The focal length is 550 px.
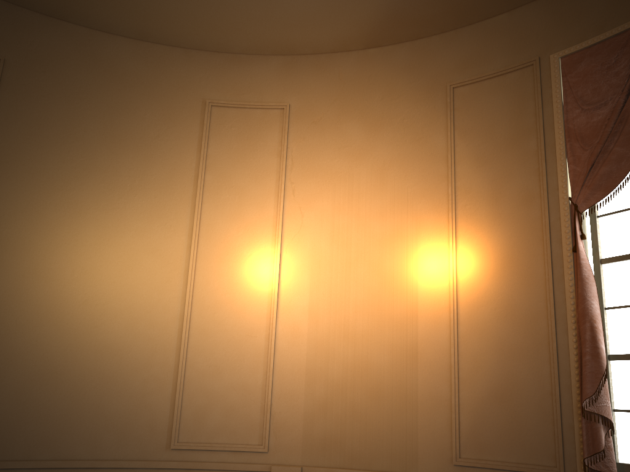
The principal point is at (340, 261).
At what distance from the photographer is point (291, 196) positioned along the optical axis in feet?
14.6

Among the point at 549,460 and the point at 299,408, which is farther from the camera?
the point at 299,408

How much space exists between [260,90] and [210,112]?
471 mm

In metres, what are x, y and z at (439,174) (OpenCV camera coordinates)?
(0.75, -0.66, 4.13)

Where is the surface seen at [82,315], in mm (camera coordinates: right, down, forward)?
(-1901, 402, 4029)

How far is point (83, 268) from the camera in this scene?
4101 millimetres

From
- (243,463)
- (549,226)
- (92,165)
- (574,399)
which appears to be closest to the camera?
(574,399)

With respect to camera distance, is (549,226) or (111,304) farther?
(111,304)

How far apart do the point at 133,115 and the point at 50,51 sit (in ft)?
2.55

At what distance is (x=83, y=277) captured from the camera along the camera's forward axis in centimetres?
409

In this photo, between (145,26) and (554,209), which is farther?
(145,26)

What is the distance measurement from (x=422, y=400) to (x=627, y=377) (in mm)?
1295

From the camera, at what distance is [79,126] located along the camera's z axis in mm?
4308

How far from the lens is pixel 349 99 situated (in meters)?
4.57

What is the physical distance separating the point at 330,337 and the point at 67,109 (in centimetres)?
274

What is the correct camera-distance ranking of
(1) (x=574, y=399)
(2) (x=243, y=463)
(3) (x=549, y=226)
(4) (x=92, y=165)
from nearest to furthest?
(1) (x=574, y=399) → (3) (x=549, y=226) → (2) (x=243, y=463) → (4) (x=92, y=165)

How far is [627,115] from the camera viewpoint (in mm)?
3350

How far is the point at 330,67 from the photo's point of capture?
4683 mm

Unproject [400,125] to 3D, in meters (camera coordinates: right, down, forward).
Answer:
(0.48, -1.09, 4.37)

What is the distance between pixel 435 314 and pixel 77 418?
2.65 m

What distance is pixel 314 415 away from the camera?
157 inches

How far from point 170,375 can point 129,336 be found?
0.42m

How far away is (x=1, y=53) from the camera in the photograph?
4.14 m
